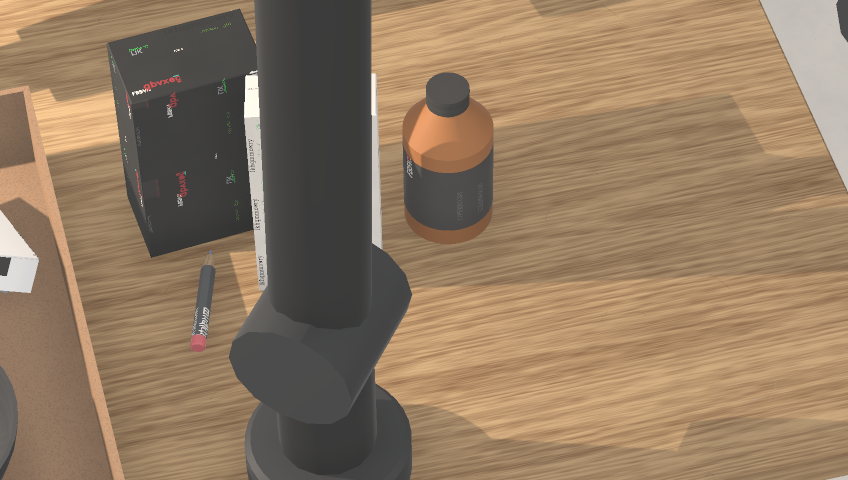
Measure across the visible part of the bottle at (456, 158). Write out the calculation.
Physical size ≈ 6.2 cm
Opposite edges: (403, 158), (492, 158)
Apparent size = 492 - 403 = 89 px
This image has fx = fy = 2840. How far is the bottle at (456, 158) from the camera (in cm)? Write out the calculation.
Depth = focal length · physical size / apparent size = 2840 · 6.2 / 89 = 197.8 cm
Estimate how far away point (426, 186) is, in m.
1.971
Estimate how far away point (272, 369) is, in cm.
174.8
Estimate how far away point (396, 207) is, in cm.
203.6
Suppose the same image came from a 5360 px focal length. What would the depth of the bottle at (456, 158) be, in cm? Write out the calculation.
Depth = focal length · physical size / apparent size = 5360 · 6.2 / 89 = 373.4 cm
